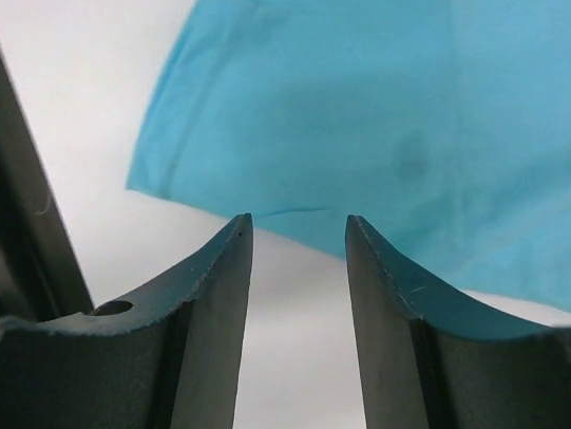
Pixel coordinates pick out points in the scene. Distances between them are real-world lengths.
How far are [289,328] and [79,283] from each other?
0.118m

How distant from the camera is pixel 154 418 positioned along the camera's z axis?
6.5cm

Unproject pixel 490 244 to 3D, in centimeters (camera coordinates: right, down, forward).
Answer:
(12.4, 1.7, 24.6)

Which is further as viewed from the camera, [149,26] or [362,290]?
[149,26]

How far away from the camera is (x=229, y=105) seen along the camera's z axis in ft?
0.691

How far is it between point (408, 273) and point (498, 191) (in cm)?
17.5

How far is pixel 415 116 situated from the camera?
0.719ft

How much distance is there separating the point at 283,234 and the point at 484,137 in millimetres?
123

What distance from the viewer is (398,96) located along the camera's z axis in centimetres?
21.5

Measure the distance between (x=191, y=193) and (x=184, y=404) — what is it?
0.508 feet

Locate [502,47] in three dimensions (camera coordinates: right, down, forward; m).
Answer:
(0.113, -0.087, 0.213)

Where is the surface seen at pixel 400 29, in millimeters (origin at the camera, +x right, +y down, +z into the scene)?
(57, -91, 204)

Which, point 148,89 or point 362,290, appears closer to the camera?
point 362,290

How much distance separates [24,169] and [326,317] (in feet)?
0.585

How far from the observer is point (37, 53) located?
0.624 feet

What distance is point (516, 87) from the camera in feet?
0.721

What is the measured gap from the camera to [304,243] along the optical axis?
9.30 inches

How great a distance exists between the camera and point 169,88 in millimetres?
205

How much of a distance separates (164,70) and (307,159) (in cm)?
8.2

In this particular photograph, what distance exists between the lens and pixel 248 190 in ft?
0.731

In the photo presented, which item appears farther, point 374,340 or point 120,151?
point 120,151
